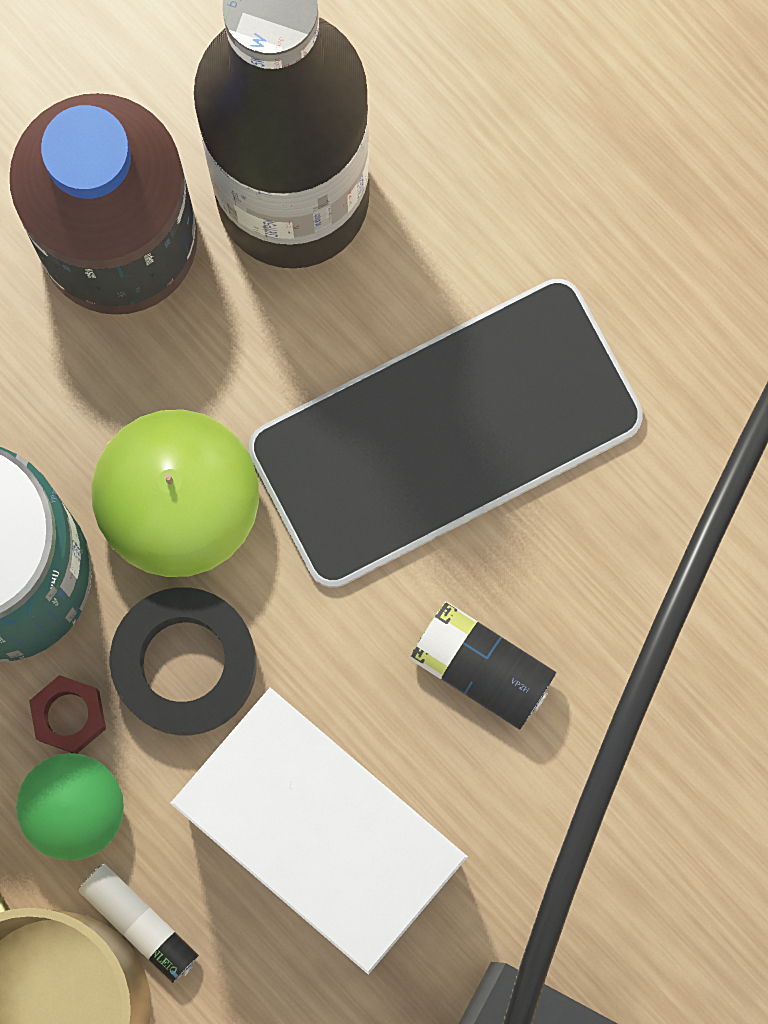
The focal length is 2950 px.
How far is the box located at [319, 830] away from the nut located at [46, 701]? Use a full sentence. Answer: The distance separating the box located at [319, 830] and the nut located at [46, 701] is roughly 14.1 centimeters.
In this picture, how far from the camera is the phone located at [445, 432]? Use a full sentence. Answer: Measured from the camera, the phone located at [445, 432] is 113.3 centimeters away.
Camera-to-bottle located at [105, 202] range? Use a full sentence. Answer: The range from the camera to the bottle located at [105, 202] is 104.1 centimeters.
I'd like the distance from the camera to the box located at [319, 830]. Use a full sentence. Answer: Measured from the camera, the box located at [319, 830] is 102.7 centimeters away.
